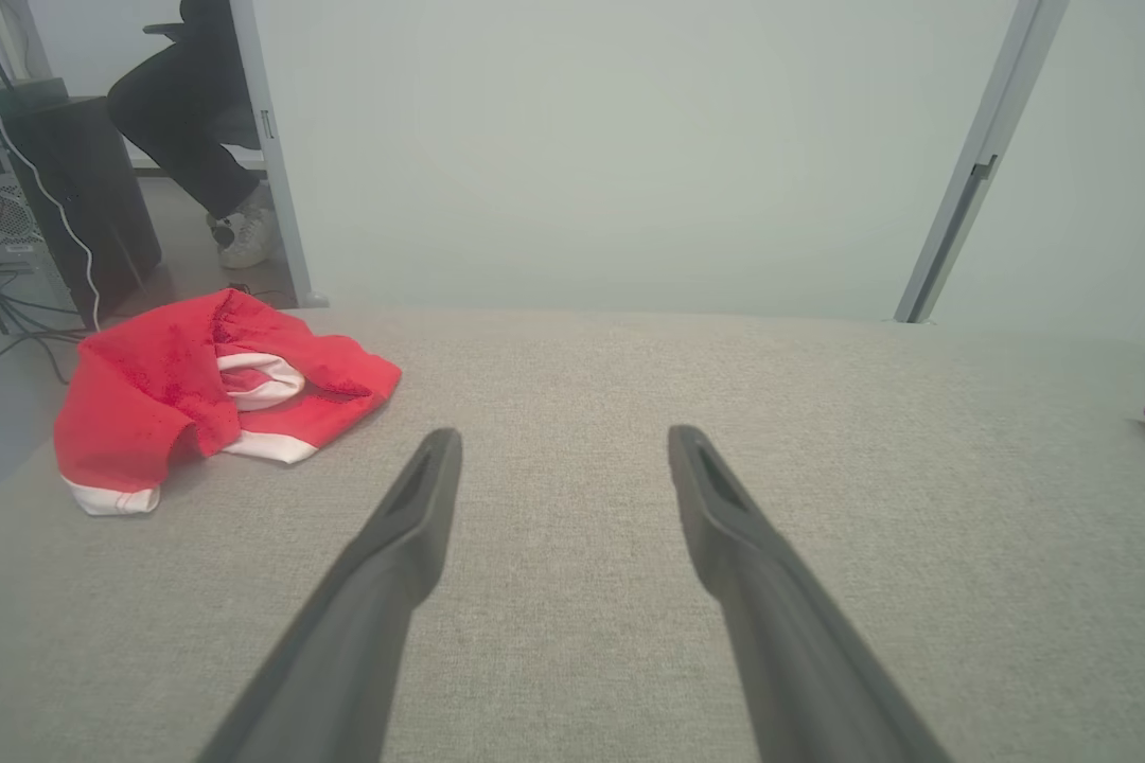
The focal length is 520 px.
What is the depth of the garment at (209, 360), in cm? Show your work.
Actual span ≈ 10.4 cm
Opposite edges: (189, 300), (240, 452)
Span in pixels = √((240 − 189)² + (452 − 300)²) = 160 px
Distance from the camera = focal length × actual span ÷ span in pixels = 520 × 10.4 ÷ 160 = 33.8 cm
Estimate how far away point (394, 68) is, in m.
0.665
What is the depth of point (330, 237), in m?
0.796
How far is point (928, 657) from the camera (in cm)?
23.4
